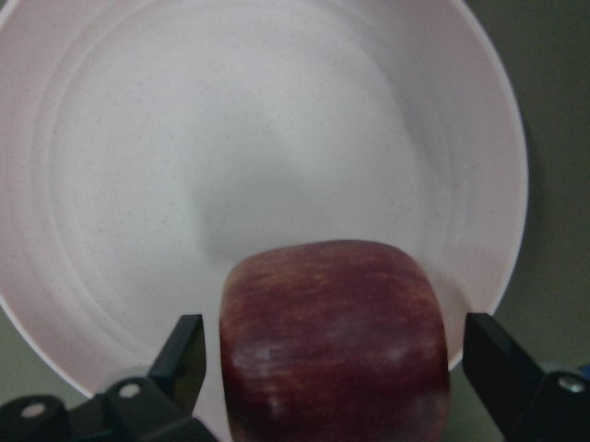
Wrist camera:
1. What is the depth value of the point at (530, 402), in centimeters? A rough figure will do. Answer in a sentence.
The camera sees the point at (530, 402) at a depth of 10 centimeters.
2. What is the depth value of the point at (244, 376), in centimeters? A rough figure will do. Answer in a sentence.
The camera sees the point at (244, 376) at a depth of 11 centimeters.
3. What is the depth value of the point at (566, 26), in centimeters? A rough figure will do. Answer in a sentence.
The camera sees the point at (566, 26) at a depth of 16 centimeters.
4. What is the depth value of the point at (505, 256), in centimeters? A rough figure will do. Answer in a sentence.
The camera sees the point at (505, 256) at a depth of 15 centimeters.
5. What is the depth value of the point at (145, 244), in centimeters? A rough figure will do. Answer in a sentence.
The camera sees the point at (145, 244) at a depth of 18 centimeters.
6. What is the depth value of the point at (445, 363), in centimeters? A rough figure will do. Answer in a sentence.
The camera sees the point at (445, 363) at a depth of 12 centimeters.
